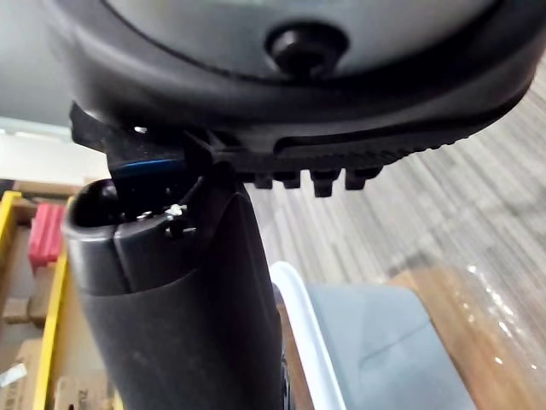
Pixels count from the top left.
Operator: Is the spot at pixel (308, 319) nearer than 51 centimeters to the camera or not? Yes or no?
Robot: yes
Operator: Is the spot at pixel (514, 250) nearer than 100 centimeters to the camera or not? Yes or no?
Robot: yes
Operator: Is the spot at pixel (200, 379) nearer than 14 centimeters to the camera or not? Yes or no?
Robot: yes
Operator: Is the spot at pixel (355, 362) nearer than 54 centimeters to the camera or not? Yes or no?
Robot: yes
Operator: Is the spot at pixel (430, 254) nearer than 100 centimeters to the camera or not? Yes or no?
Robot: yes
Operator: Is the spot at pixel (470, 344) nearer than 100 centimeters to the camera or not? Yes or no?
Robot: yes
